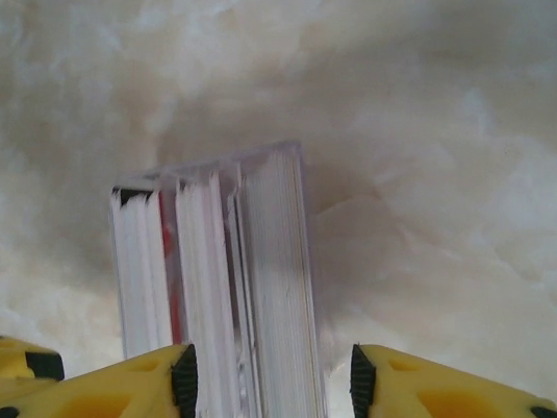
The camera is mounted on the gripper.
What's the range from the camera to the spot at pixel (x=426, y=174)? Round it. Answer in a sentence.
I'd say 0.17 m.
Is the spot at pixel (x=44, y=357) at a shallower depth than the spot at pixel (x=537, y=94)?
no
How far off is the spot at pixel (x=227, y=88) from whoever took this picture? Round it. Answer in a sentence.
I'd estimate 0.21 m.
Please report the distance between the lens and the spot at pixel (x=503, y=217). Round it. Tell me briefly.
Estimated at 0.16 m.
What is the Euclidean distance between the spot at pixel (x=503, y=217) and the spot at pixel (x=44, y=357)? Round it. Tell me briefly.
~0.22 m
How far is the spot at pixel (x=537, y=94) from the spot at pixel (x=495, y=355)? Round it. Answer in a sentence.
I'd say 0.10 m.
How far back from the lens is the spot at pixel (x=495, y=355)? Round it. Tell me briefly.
Looks like 0.16 m.
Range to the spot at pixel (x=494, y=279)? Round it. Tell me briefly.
About 0.16 m.
